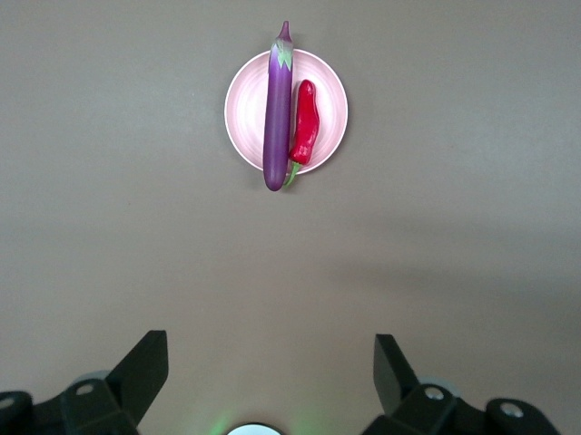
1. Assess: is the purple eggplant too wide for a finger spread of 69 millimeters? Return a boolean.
false
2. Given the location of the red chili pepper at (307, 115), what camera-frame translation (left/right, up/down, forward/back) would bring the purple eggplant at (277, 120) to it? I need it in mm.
right 46 millimeters, then up 12 millimeters, then forward 16 millimeters
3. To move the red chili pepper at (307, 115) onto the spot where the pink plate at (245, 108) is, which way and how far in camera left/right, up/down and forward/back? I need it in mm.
left 101 millimeters, then up 22 millimeters, then forward 31 millimeters
